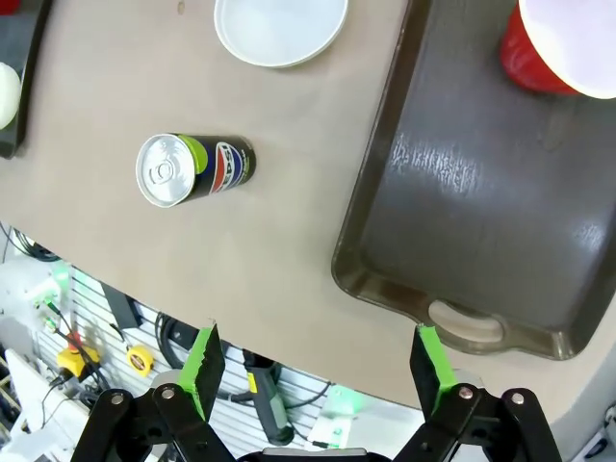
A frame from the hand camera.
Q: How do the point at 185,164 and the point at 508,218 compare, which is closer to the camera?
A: The point at 185,164.
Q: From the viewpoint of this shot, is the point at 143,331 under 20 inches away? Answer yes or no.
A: No.
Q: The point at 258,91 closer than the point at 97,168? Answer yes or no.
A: Yes.
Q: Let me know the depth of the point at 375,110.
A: 11.4 inches.
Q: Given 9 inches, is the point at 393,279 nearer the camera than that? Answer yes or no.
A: No.
